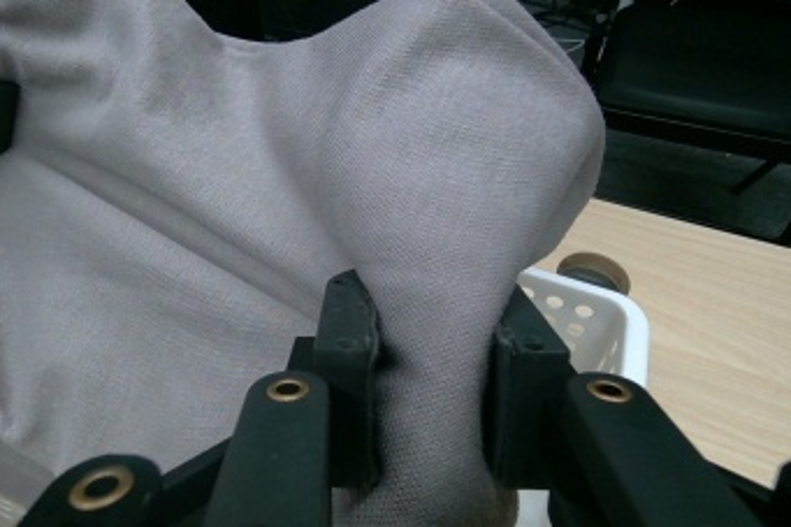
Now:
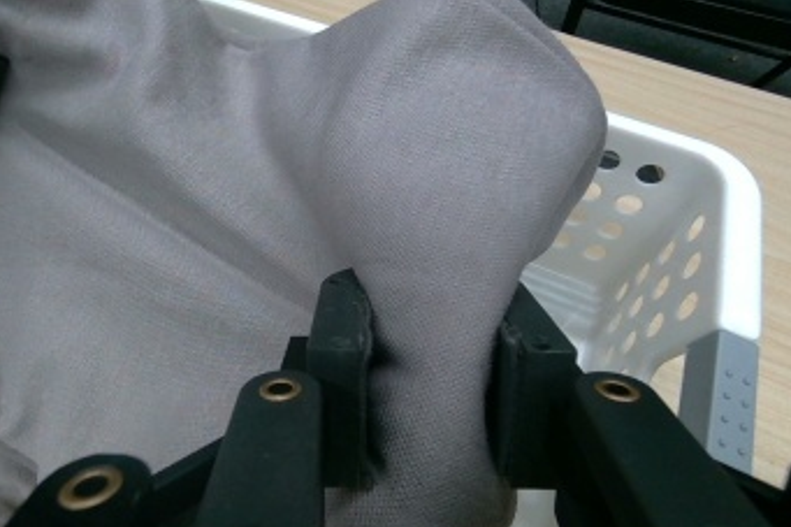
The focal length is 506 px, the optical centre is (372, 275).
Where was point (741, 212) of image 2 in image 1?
[636, 339]
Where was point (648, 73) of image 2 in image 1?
[607, 215]
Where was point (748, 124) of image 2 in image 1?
[686, 253]
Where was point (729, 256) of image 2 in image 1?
[627, 369]
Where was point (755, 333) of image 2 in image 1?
hidden
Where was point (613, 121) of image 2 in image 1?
[555, 279]
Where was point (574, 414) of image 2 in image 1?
on the gripper
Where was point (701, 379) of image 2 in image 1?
hidden
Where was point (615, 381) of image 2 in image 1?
on the gripper
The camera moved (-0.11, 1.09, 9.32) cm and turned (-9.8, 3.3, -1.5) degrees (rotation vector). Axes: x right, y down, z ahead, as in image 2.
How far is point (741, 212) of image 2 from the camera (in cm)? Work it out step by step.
Same point in image 1: (636, 339)
Lens distortion: small
With the camera's turn undone = (636, 339) rotated by (9.8, -3.3, 1.5) degrees = (597, 258)
Shift in x = 597 - 741 = -144 px
Pixels from centre = 597 - 372 = 225 px
Depth = (focal length · move right - pixels from centre · move ahead) / shift = (506 · (-0.11) - 225 · 9.32) / (-144) = (-55.66 - 2097) / (-144) = -2152.66 / (-144) = 14.9 cm
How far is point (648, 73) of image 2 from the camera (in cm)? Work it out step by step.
Same point in image 1: (607, 215)
Lens distortion: small
With the camera's turn undone = (607, 215) rotated by (9.8, -3.3, 1.5) degrees = (582, 133)
Shift in x = 582 - 648 = -66 px
Pixels from centre = 582 - 372 = 210 px
Depth = (focal length · move right - pixels from centre · move ahead) / shift = (506 · (-0.11) - 210 · 9.32) / (-66) = (-55.66 - 1957.2) / (-66) = -2012.86 / (-66) = 30.5 cm
